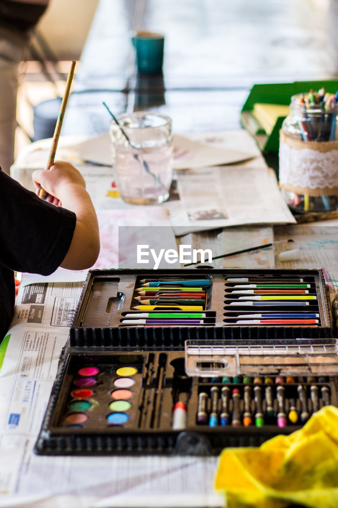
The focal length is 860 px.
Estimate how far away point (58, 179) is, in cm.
144.7
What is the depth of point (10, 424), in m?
1.120
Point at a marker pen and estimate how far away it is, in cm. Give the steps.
Pixel: (279, 315)
Endpoints: (237, 316), (318, 315)
Span in the image = √((318 - 237)² + (316 - 315)²) = 81 px
True span ≈ 12.0 cm
Depth = focal length × true span / span in the image = 860 × 12.0 / 81 = 127.4 cm
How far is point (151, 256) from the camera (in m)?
1.505
